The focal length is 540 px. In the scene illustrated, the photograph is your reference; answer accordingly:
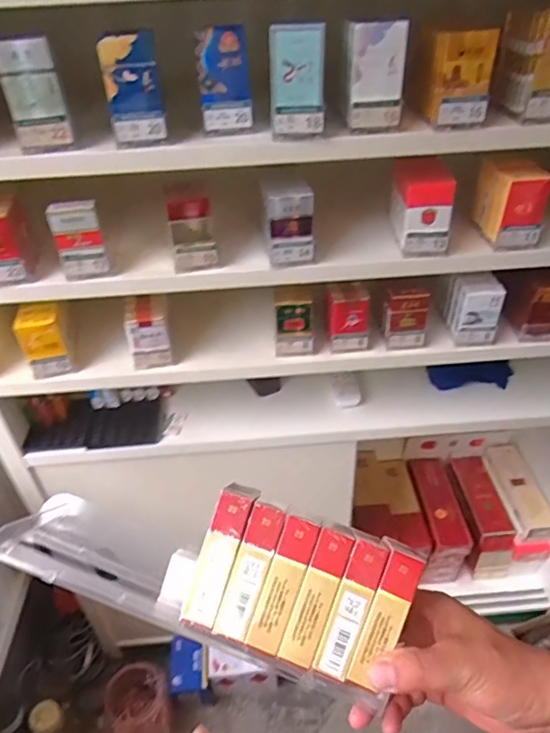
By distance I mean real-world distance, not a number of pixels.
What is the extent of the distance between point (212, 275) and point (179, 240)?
6.4 cm

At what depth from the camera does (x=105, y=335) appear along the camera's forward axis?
0.853 m

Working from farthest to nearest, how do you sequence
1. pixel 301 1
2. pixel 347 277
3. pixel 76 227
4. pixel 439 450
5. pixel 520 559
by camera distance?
pixel 439 450
pixel 520 559
pixel 347 277
pixel 76 227
pixel 301 1

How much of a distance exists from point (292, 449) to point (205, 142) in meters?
0.573

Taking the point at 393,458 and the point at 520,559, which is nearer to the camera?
the point at 520,559

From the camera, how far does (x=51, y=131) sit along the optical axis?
1.998 feet

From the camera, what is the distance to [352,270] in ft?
2.433

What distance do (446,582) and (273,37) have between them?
4.593ft

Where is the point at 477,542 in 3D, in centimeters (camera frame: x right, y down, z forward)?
(52.9, 46.0, 140.3)

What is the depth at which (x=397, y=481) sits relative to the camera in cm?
153.1

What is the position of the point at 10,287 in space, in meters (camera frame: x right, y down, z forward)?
(-0.354, -0.106, 0.721)

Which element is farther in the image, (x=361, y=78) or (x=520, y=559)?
(x=520, y=559)

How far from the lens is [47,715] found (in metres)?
1.182

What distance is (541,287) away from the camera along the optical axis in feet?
2.561

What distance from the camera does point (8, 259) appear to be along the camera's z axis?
69.0 centimetres

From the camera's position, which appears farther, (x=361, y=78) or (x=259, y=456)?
(x=259, y=456)

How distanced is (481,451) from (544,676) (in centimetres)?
129.9

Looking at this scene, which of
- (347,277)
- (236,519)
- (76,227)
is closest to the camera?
(236,519)

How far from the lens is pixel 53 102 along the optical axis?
0.589 m

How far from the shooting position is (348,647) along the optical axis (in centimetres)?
34.4

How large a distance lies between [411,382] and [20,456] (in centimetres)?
70.6

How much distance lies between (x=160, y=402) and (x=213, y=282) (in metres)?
0.356

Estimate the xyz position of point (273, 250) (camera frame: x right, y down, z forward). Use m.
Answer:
(-0.003, -0.154, 0.714)
